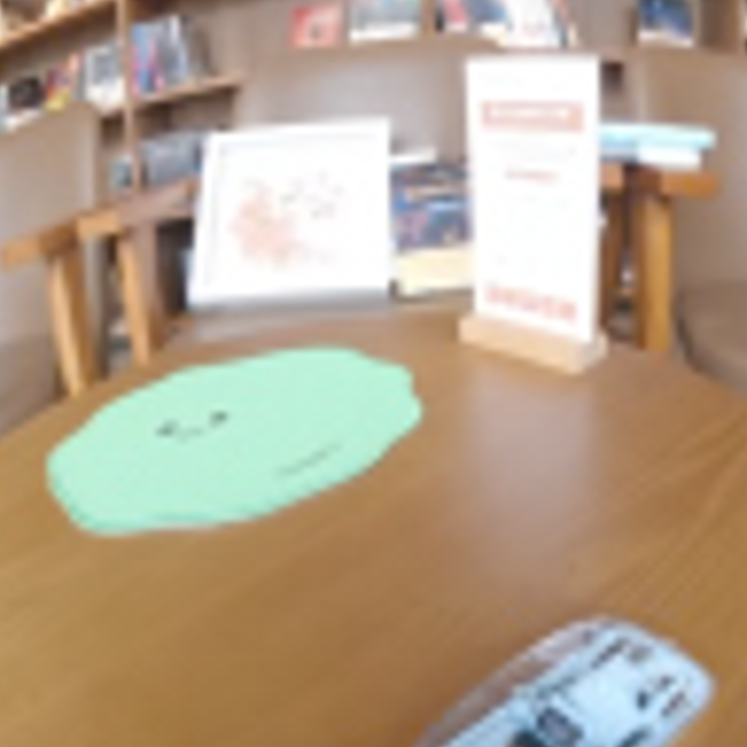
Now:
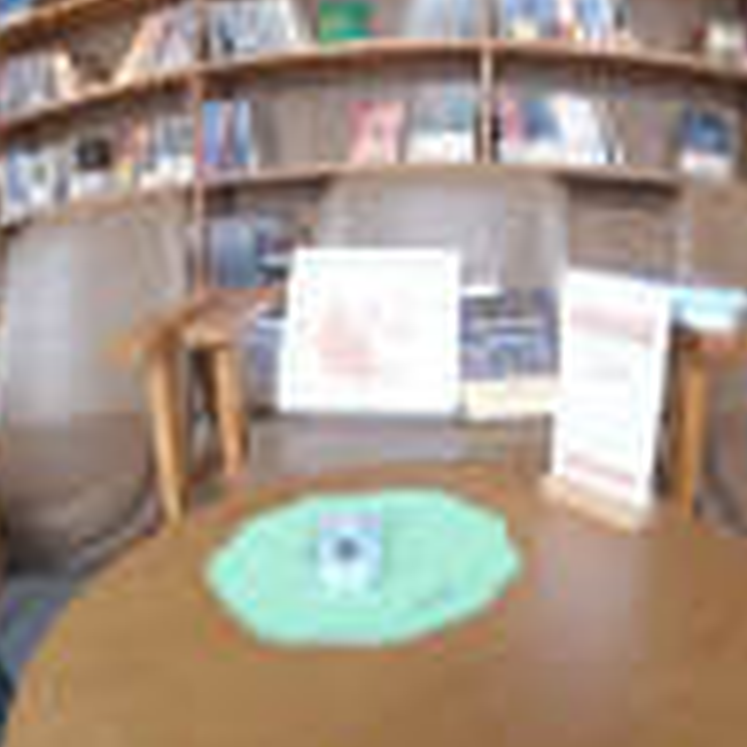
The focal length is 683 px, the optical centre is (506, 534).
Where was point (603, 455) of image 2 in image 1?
[533, 282]
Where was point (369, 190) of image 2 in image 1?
[289, 68]
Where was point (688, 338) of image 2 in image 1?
[645, 175]
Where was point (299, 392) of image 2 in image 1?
[216, 284]
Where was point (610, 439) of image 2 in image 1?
[540, 261]
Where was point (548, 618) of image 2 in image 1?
[454, 478]
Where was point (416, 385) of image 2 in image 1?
[344, 263]
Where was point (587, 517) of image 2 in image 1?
[519, 362]
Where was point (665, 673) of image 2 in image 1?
[618, 542]
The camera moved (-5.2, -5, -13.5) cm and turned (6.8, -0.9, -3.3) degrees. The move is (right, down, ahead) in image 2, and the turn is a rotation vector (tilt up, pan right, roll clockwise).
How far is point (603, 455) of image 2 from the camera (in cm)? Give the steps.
Match in image 1: (533, 282)
Lens distortion: too large to triangulate
Depth by eye ≈ 61.7 cm
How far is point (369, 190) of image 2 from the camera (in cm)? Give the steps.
Match in image 1: (289, 68)
Lens distortion: too large to triangulate
Depth by eye ≈ 112.8 cm
